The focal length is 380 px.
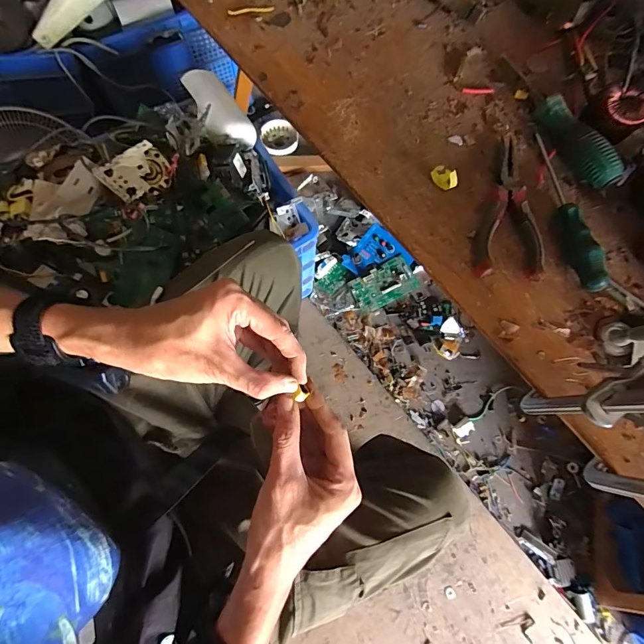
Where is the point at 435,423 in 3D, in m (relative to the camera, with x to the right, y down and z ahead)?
(0.310, 0.277, 1.025)

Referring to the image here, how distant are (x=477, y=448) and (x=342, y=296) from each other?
560mm

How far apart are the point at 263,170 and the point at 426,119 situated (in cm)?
46.5

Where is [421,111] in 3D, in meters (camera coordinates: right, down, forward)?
(0.109, -0.230, 0.413)

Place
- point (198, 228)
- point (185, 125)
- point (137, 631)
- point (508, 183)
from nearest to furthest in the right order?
point (137, 631) → point (508, 183) → point (198, 228) → point (185, 125)

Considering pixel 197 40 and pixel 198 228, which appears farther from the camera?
pixel 197 40

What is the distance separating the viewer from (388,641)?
2.855ft

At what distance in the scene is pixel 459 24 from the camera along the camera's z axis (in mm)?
442

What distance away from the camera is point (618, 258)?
368 millimetres

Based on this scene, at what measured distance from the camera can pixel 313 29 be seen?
1.465 ft

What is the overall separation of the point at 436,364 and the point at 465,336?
12.0 cm

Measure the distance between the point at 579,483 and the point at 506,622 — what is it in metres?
0.394

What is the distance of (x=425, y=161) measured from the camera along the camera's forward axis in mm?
397

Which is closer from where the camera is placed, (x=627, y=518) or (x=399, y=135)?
(x=399, y=135)

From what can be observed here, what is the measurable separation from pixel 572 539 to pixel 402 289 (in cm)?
79.7

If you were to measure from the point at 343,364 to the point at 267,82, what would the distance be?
74.1cm

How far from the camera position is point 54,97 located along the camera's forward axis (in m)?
0.931

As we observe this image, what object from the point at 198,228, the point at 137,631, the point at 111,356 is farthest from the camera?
the point at 198,228

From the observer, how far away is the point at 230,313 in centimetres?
26.8

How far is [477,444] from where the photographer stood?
40.23 inches

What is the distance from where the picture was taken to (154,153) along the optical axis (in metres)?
0.683

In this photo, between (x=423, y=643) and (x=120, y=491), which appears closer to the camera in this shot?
(x=120, y=491)

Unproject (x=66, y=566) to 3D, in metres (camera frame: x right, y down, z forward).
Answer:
(-0.181, 0.174, 0.268)
